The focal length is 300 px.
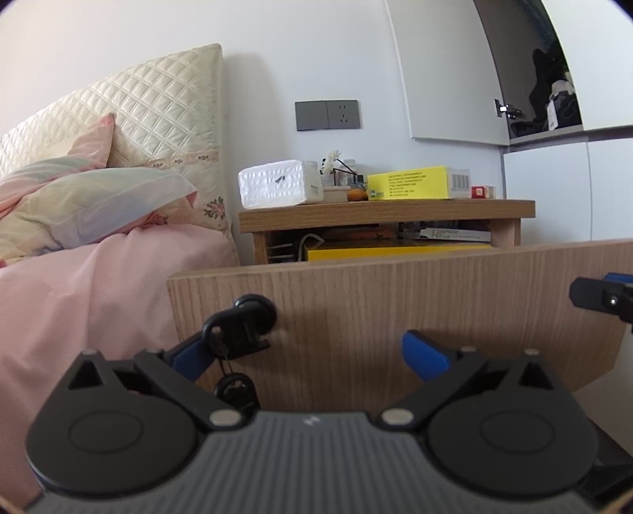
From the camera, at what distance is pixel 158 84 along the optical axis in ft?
1.82

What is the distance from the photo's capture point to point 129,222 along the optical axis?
1.160ft

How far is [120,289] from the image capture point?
0.712ft

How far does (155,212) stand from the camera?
1.568ft

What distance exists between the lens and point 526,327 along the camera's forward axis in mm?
150

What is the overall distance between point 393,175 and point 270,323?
0.32 metres

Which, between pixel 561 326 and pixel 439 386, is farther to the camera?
pixel 561 326

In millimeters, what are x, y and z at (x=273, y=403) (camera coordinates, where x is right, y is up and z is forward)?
(-24, -82, 157)

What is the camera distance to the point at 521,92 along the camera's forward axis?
0.68m

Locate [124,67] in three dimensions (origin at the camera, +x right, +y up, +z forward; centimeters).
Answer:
(-61.4, 63.2, 63.3)

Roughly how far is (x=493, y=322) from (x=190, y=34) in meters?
1.01

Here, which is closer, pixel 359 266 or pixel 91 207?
pixel 359 266

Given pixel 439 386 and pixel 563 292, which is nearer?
pixel 439 386

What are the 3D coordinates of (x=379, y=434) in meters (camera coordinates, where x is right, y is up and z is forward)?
(0.014, -0.036, 0.053)

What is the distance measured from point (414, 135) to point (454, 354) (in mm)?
771

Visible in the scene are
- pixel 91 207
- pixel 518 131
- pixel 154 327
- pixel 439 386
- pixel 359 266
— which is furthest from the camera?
pixel 518 131

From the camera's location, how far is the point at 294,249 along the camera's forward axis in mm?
382

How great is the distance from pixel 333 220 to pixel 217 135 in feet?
1.54

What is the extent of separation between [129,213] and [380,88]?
0.71 meters

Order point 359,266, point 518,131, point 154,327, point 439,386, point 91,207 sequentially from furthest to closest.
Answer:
point 518,131, point 91,207, point 154,327, point 359,266, point 439,386

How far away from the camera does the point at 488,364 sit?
0.268ft

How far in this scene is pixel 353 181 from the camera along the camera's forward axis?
2.253ft

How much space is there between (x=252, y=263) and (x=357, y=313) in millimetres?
648
